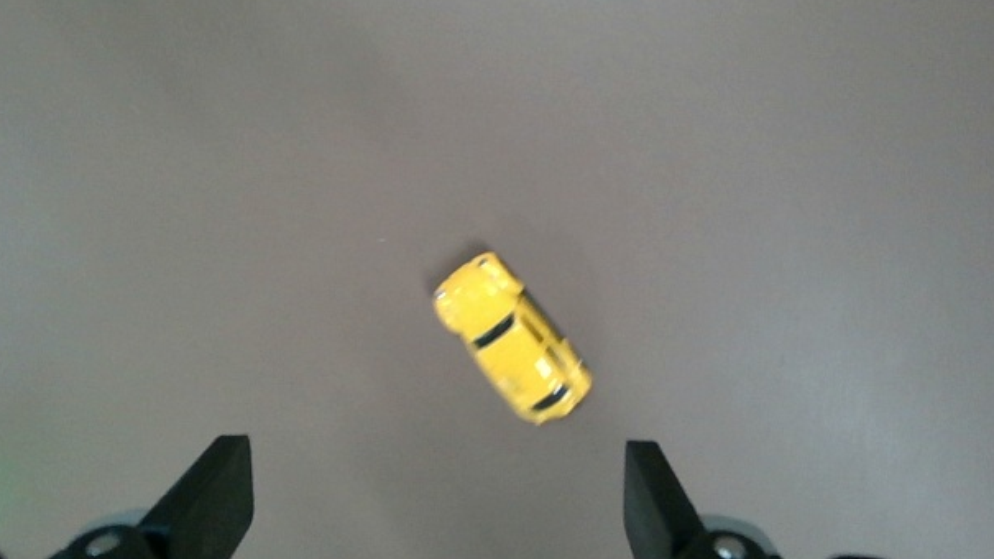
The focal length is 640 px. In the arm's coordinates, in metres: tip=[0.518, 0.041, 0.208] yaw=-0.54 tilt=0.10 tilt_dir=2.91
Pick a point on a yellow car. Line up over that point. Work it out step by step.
Yellow car: pixel (483, 304)
Going straight down, the gripper lands at: (494, 278)
Offset right in the picture ≈ -0.006 m
Offset up in the picture ≈ -0.014 m
Picture right, in the arm's axes = (cos(yaw), sin(yaw)) = (cos(-0.54), sin(-0.54)) = (0.858, -0.514)
Picture up, in the arm's axes = (-sin(yaw), cos(yaw)) = (0.514, 0.858)
Move = offset right × picture right + offset up × picture up = -0.006 × (0.858, -0.514) + (-0.014) × (0.514, 0.858) = (-0.012, -0.009) m
Goal = tip + move = (0.518, 0.041) + (-0.012, -0.009) = (0.506, 0.032) m
Length of the move = √((-0.012)² + (-0.009)²) = 0.015 m
Lined up already (within 0.02 m)? 0.015 < 0.02, so yes
